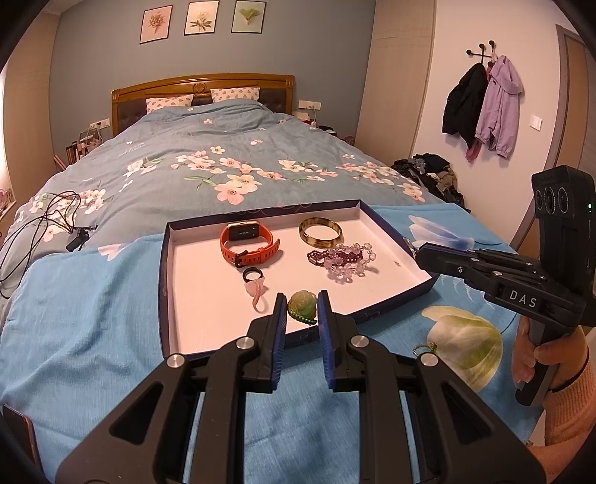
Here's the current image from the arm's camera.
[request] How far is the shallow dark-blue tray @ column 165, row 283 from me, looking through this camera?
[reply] 20 centimeters
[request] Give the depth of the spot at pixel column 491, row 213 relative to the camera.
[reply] 119 centimeters
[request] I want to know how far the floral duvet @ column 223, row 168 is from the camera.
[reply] 63 centimeters
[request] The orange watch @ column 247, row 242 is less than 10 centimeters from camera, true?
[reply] No
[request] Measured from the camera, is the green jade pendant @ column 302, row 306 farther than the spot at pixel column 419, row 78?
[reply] No
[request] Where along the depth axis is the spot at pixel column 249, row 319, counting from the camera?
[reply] 20 centimeters
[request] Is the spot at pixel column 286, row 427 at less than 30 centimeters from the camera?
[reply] Yes
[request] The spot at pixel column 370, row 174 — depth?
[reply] 85 centimeters
